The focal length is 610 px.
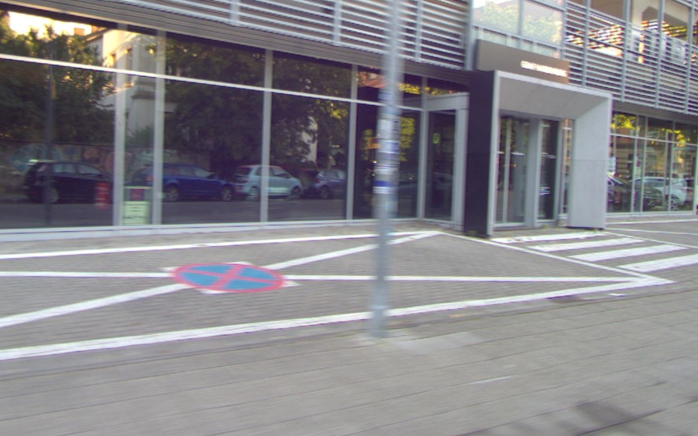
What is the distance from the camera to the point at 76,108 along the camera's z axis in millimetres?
23500

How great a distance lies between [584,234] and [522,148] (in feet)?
7.71

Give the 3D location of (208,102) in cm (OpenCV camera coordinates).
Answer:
(-662, -522, 2792)

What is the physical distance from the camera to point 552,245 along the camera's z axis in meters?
11.6

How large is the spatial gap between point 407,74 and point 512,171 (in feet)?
11.3

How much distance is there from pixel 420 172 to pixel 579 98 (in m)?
4.04

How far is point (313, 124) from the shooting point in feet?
103

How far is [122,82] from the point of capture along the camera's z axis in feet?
29.6

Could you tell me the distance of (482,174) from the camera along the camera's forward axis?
12.0 metres

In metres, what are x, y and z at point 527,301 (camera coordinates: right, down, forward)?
(2.04, 0.92, 7.40)

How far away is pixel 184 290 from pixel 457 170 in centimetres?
794

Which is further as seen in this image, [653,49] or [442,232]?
[653,49]

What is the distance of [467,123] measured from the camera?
1208 centimetres

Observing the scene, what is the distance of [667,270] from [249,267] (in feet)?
21.6

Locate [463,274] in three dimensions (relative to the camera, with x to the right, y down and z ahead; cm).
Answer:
(148, 71, 836)

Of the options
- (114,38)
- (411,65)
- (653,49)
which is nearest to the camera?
(114,38)

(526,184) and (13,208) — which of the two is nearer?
(13,208)

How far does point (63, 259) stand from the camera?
703 centimetres

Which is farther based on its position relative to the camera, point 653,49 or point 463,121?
point 653,49

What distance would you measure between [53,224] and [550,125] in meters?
11.5

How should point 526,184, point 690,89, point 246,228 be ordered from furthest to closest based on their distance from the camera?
point 690,89, point 526,184, point 246,228

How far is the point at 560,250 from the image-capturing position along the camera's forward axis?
11.2 meters

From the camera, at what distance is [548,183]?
1534 centimetres
